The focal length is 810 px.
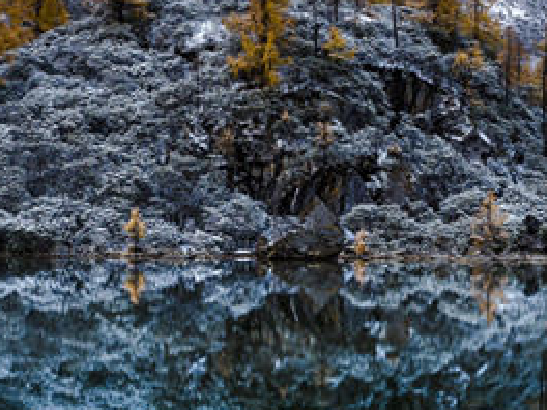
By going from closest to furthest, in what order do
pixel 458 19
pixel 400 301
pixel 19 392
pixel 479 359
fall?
pixel 19 392 → pixel 479 359 → pixel 400 301 → pixel 458 19

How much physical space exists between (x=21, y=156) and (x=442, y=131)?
101ft

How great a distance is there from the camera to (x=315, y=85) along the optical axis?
60772 millimetres

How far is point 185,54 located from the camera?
6676 cm

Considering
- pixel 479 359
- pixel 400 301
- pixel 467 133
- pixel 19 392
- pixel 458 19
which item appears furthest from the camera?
pixel 458 19

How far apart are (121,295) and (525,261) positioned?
3389cm

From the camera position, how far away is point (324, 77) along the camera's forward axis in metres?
61.8

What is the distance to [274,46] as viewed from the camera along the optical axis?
61.6 m

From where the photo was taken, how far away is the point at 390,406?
37.6 feet

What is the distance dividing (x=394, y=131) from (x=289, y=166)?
9.49 m

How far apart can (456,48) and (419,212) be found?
2256 centimetres

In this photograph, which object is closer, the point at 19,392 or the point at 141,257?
the point at 19,392

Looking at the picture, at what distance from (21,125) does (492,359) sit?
5020 centimetres

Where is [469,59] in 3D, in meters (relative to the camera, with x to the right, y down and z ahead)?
(16.32, -12.13, 67.34)

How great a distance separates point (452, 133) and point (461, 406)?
2087 inches

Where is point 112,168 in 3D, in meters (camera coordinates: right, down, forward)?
(-10.97, -2.44, 56.89)

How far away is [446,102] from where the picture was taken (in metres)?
63.9

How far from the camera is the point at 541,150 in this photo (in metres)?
66.4

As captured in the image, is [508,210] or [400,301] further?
[508,210]

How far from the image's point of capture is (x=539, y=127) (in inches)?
2732

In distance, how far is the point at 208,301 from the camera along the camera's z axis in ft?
83.4

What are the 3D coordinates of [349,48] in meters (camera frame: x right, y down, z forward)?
(5.96, -12.16, 63.89)

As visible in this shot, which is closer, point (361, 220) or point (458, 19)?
point (361, 220)
